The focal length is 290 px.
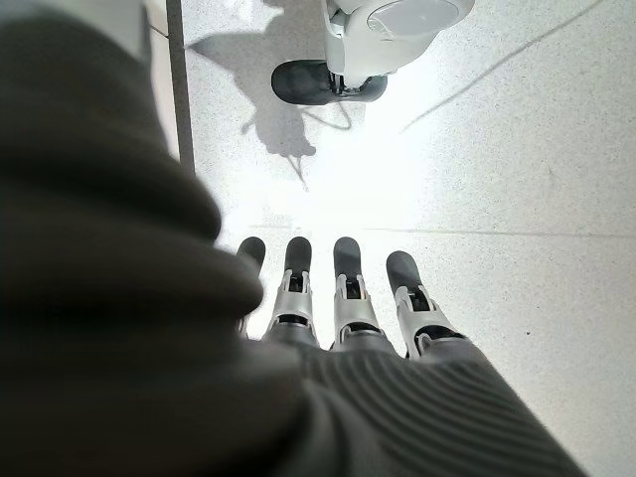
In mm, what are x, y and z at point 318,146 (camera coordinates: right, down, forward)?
(42, -159, 494)

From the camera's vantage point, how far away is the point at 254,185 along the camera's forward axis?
1.723ft

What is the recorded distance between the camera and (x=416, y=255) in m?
0.511

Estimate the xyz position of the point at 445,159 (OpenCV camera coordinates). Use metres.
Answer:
(0.237, -0.128, 0.462)

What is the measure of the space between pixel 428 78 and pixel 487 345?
1.527ft

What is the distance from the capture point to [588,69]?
0.396m

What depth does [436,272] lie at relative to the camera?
1.683 ft

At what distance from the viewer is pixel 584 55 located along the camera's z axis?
1.291 feet

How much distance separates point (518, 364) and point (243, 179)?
59.8 cm

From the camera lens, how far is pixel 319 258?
54.8 centimetres

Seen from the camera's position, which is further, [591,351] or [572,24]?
[591,351]

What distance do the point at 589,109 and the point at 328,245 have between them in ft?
1.398

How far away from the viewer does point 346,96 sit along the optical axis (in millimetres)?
443

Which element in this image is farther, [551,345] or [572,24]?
[551,345]

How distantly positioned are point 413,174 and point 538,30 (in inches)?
9.63

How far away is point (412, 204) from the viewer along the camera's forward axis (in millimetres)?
490

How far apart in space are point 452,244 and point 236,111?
0.427 meters

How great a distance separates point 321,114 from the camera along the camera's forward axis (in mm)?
480

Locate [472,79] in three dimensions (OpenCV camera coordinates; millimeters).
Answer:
(258, -234, 426)

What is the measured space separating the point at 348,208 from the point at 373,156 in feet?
0.306
